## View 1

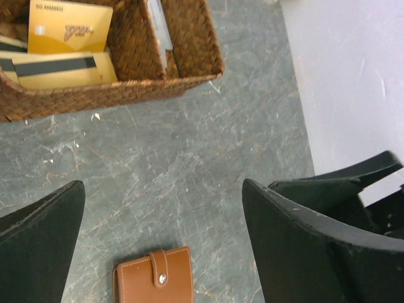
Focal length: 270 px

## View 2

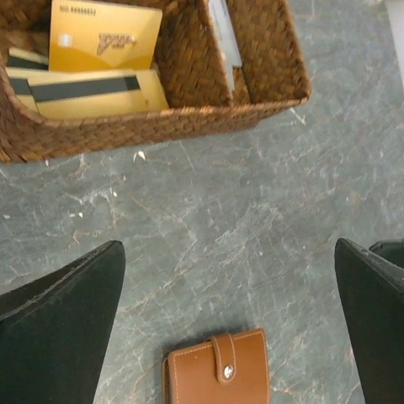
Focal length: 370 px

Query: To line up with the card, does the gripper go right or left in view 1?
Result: left
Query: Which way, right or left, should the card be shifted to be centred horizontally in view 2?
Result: right
